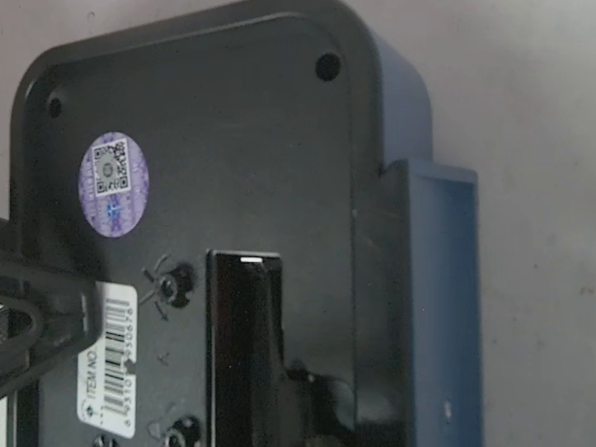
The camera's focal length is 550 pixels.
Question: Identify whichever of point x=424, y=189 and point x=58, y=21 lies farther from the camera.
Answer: point x=58, y=21

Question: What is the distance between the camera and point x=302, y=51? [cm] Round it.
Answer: 11 centimetres

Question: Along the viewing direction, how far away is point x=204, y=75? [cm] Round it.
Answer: 11 centimetres

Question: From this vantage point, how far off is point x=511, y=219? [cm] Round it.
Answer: 13 centimetres

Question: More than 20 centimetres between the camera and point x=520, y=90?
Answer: nope

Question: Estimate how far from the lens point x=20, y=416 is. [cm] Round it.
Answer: 13 centimetres

